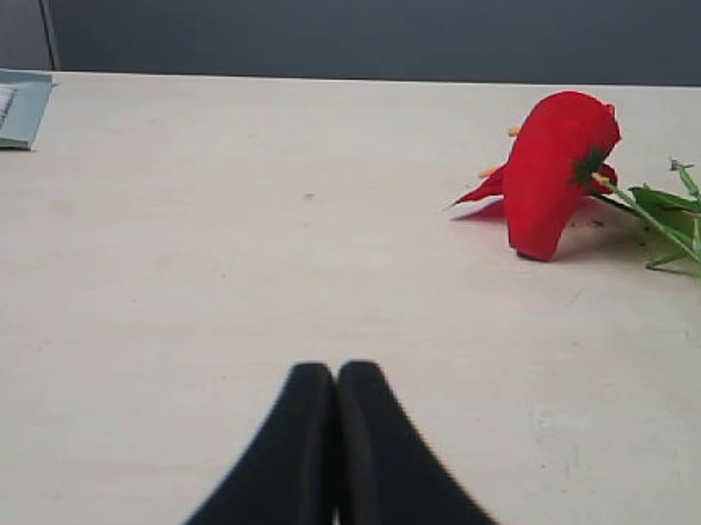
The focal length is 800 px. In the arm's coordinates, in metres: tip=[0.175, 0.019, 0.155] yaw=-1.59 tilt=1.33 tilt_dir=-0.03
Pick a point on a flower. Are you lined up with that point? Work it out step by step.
Flower: pixel (556, 167)
Going straight down, the gripper lands: below the picture
Error right in the picture ≈ 0.125 m
Error up in the picture ≈ 0.279 m
Picture right, in the arm's axes = (cos(yaw), sin(yaw)) = (cos(-1.59), sin(-1.59)) = (-0.019, -1.000)
Picture up, in the arm's axes = (-sin(yaw), cos(yaw)) = (1.000, -0.019)
Move = error right × picture right + error up × picture up = 0.125 × (-0.019, -1.000) + 0.279 × (1.000, -0.019) = (0.277, -0.130) m
New position = tip + move = (0.175, 0.019) + (0.277, -0.130) = (0.452, -0.111) m
Length of the move = √(0.277² + (-0.130)²) = 0.306 m
Lined up (within 0.02 m)? 0.306 ≥ 0.02, so no
